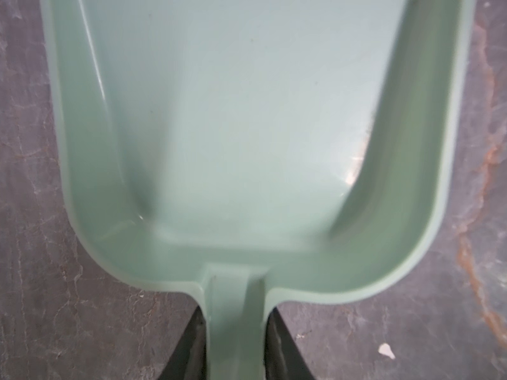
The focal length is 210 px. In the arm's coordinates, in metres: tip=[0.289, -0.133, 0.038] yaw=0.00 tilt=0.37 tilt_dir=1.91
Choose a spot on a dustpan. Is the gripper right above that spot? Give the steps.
Dustpan: at (256, 125)
Spot straight below the gripper: (242, 276)
Offset right in the picture ≈ 0.008 m
Offset up in the picture ≈ 0.081 m
Picture right, in the arm's axes = (cos(yaw), sin(yaw)) = (cos(0.00), sin(0.00)) = (1.000, 0.000)
Picture up, in the arm's axes = (-sin(yaw), cos(yaw)) = (0.000, 1.000)
Move = offset right × picture right + offset up × picture up = 0.008 × (1.000, 0.000) + 0.081 × (0.000, 1.000) = (0.008, 0.081) m
Target = tip + move = (0.289, -0.133) + (0.008, 0.081) = (0.297, -0.052) m
Length of the move = √(0.008² + 0.081²) = 0.081 m
Lined up (within 0.02 m)? 0.081 ≥ 0.02, so no
